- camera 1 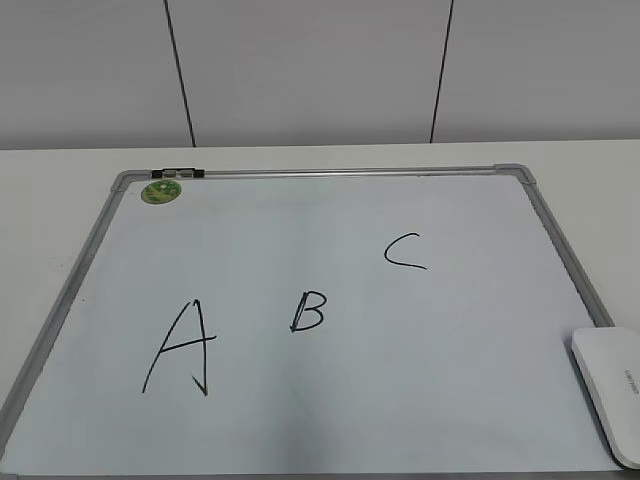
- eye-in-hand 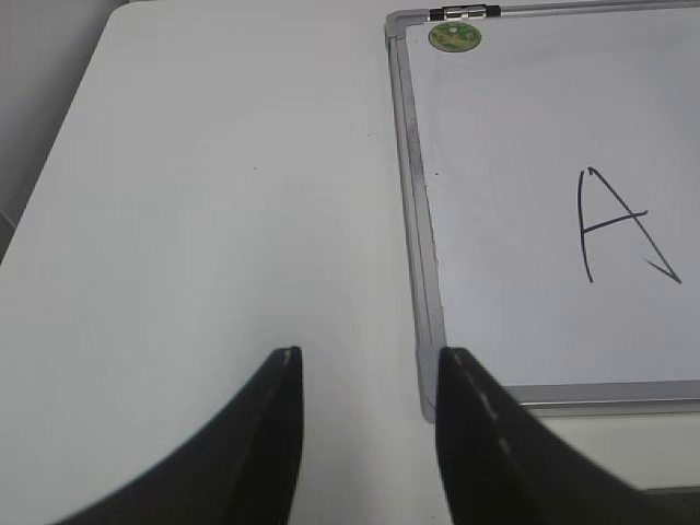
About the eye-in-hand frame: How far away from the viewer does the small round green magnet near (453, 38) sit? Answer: 580 mm
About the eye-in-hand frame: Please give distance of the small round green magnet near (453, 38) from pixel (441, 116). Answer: 126 mm
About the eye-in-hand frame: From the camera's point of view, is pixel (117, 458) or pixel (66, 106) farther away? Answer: pixel (66, 106)
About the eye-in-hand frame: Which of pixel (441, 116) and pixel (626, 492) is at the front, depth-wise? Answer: pixel (626, 492)
